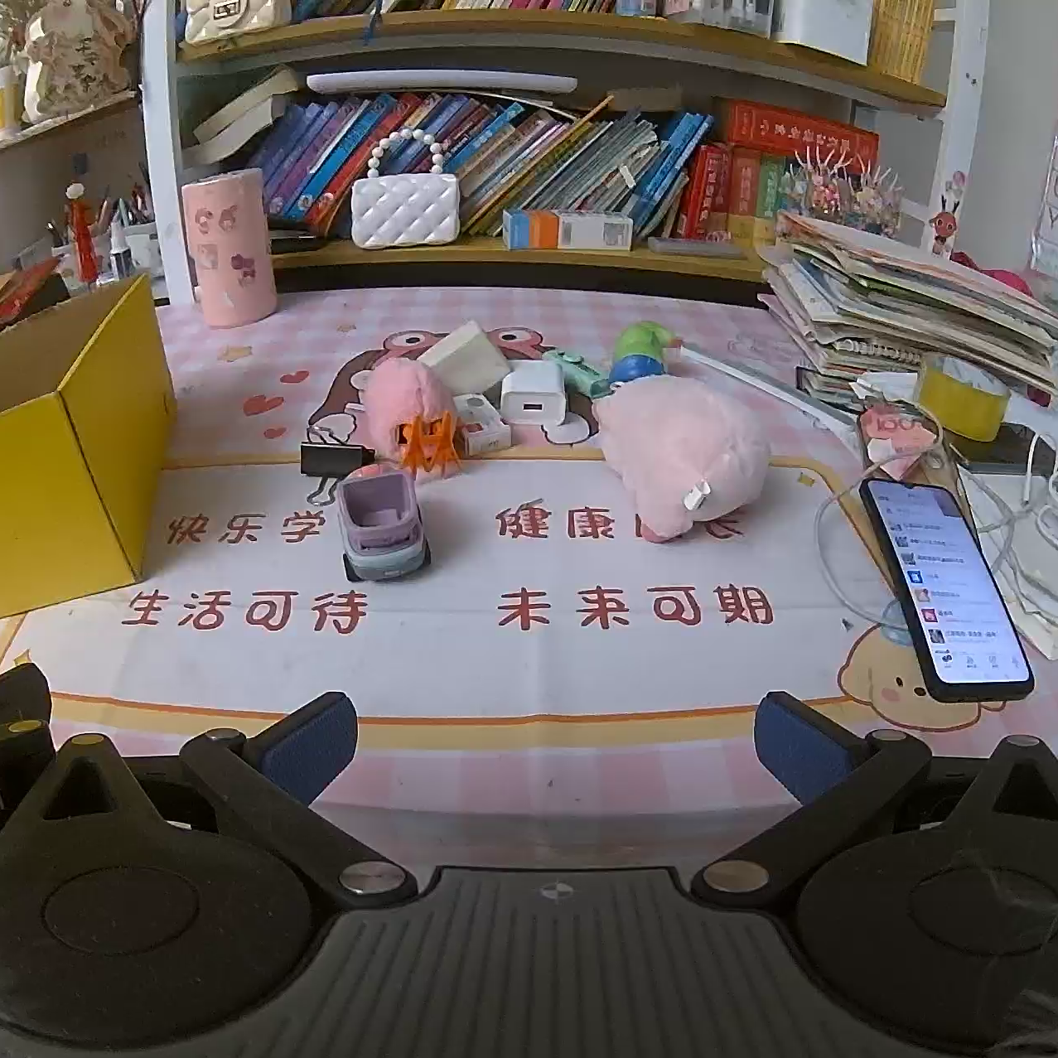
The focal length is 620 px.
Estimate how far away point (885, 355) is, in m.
0.515
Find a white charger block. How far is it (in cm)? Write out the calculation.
Position in the image: (531, 390)
Opposite edges: (501, 393), (564, 393)
Span in the image = 564 - 501 = 63 px
Actual span: about 4.3 cm
Depth = focal length * actual span / span in the image = 620 * 4.3 / 63 = 42.3 cm
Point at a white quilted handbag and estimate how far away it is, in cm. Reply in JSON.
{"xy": [416, 207], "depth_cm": 62.6}
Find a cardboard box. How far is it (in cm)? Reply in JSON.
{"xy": [43, 424], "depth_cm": 21.2}
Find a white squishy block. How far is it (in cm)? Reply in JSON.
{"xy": [466, 360], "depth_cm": 41.4}
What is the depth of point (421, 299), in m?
0.626
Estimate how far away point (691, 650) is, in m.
0.284
